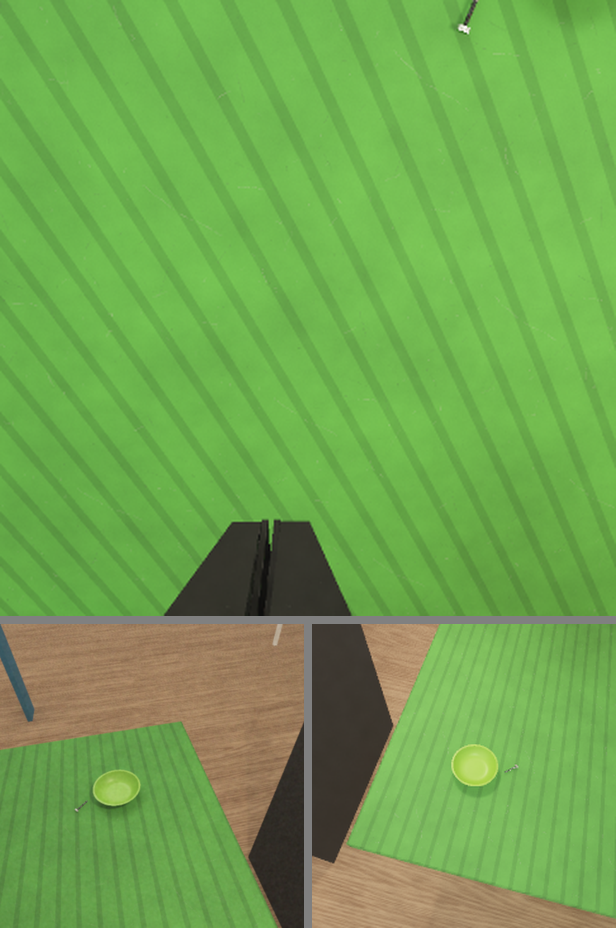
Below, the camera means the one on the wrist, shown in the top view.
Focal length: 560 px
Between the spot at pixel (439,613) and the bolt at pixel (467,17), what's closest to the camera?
The bolt at pixel (467,17).
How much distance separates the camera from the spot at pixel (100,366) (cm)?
38.5 centimeters.
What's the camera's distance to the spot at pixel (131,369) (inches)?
15.2 inches.
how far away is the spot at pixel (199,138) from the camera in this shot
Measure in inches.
13.0 inches.
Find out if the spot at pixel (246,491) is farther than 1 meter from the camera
No.
